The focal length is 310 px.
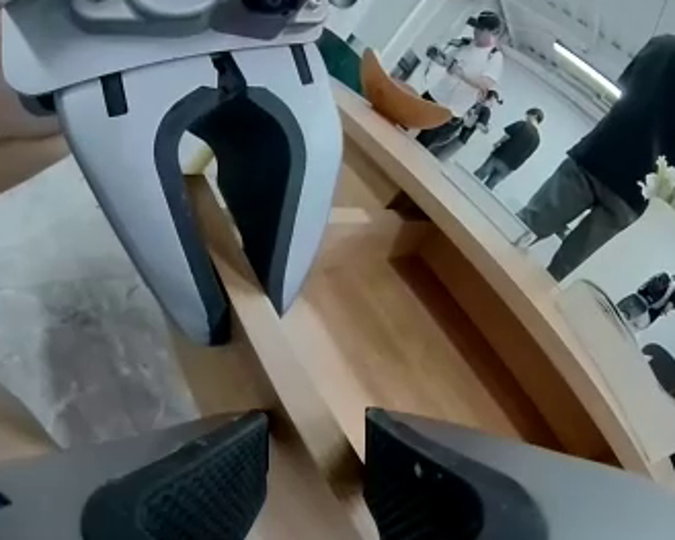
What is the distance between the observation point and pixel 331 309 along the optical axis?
26.9 cm

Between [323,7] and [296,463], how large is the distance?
17.1 cm

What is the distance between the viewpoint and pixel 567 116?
3.575m

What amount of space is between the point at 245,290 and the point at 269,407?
48mm

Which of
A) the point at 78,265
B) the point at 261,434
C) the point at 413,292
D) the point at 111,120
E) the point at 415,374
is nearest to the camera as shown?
the point at 111,120

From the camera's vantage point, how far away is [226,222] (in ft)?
0.413

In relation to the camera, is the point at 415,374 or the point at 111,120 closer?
the point at 111,120

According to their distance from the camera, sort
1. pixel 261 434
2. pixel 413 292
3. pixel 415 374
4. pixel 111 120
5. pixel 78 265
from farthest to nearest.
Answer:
pixel 78 265, pixel 413 292, pixel 415 374, pixel 261 434, pixel 111 120

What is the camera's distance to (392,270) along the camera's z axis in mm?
343

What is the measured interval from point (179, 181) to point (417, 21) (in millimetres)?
4393

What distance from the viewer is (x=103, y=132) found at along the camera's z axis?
7.3 cm

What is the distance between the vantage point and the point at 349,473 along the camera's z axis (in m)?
0.106

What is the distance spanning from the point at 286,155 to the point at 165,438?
0.105 meters

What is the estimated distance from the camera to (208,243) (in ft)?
0.399

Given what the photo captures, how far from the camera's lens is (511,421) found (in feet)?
0.897

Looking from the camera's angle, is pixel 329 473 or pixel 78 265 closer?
pixel 329 473

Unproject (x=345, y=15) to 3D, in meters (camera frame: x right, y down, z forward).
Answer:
(0.126, -2.693, 2.721)

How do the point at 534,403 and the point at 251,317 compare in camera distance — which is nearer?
the point at 251,317

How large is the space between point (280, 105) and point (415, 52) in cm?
454.4

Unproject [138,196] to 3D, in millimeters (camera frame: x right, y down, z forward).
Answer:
(-61, -23, 83)

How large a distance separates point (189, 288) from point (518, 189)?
185.47 inches

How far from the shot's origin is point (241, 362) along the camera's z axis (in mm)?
121

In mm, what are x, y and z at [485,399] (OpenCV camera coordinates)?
(146, 127, 280)
